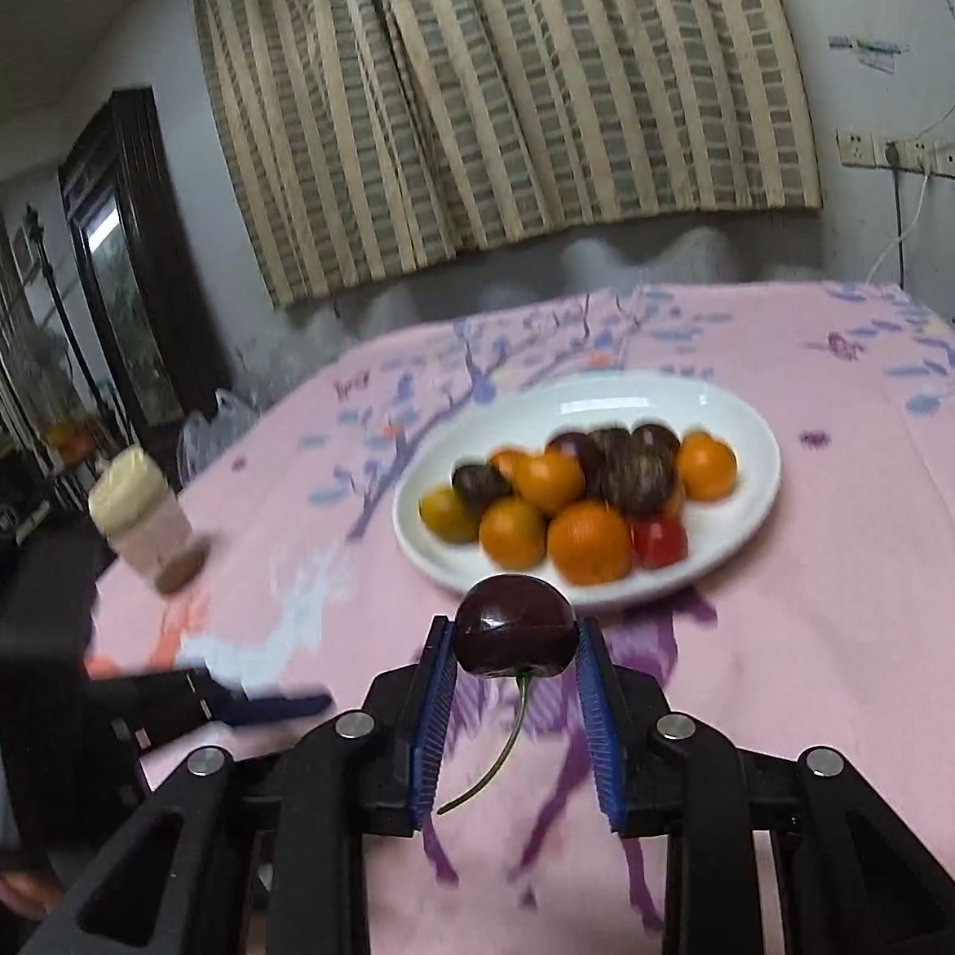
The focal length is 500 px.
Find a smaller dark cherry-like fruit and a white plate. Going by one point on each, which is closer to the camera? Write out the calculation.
Smaller dark cherry-like fruit: at (515, 625), depth: about 11.1 cm
White plate: at (602, 400), depth: about 41.0 cm
Compare the depths: 11.1 < 41.0
Answer: smaller dark cherry-like fruit
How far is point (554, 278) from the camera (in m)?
1.097
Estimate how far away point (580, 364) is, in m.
0.515
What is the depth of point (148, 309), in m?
1.221
